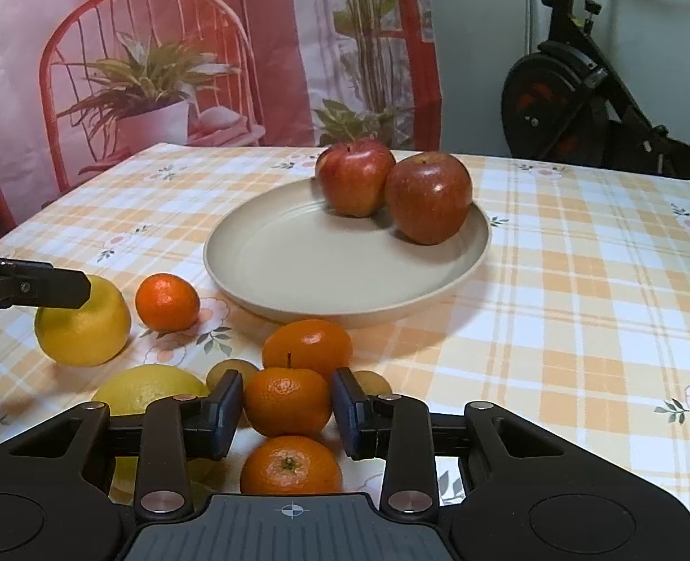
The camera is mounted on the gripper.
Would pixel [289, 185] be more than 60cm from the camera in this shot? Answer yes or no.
no

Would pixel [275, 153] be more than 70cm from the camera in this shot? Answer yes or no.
no

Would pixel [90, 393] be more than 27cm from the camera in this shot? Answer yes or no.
no

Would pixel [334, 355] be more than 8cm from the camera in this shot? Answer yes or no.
yes

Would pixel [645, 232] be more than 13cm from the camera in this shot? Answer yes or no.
yes

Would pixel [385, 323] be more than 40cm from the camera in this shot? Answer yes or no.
no

